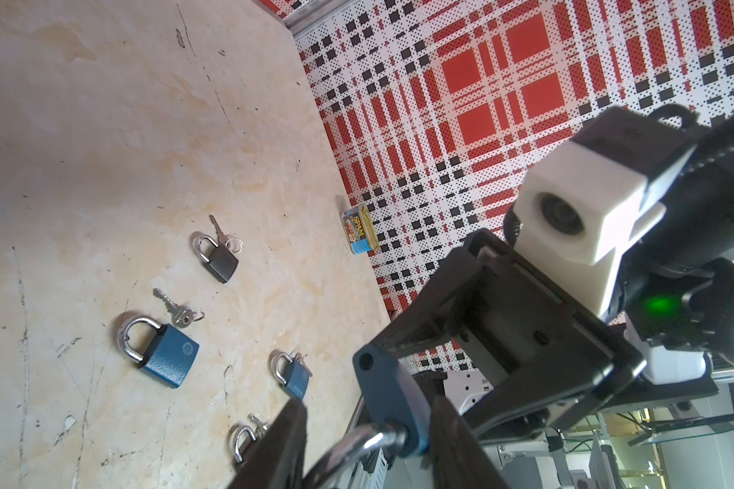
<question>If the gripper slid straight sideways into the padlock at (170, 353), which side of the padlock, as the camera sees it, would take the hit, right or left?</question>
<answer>right</answer>
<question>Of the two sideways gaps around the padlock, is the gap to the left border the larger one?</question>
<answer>no</answer>
